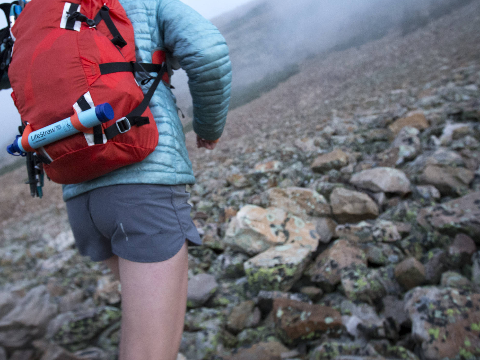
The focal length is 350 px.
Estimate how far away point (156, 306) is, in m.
0.795
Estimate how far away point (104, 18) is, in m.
0.848
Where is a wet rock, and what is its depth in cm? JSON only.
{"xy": [478, 333], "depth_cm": 92.0}
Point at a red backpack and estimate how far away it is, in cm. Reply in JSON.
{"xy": [79, 78], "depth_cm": 74.3}
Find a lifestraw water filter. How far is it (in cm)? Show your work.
Location: (60, 129)
Edges: (6, 150), (112, 109)
Size in pixels = √((112 − 6)² + (150 − 109)²) = 114 px
True size ≈ 23.4 cm
Distance = focal length × true size ÷ size in pixels = 350 × 23.4 ÷ 114 = 71.8 cm
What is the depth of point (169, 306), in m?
0.813
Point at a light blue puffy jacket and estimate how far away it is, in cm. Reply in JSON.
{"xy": [148, 37], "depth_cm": 93.5}
